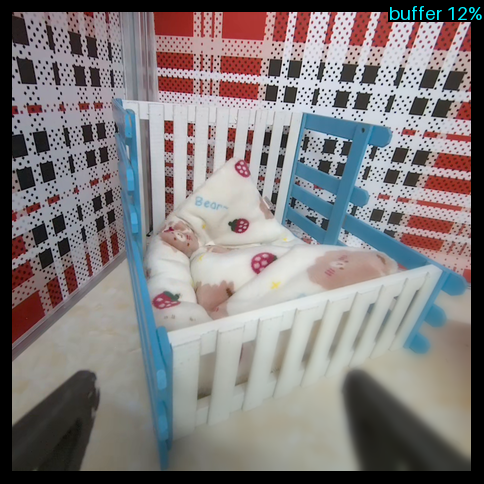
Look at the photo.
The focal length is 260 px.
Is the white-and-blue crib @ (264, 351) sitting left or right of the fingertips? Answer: Right
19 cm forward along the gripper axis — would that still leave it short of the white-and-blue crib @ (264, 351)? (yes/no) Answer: No
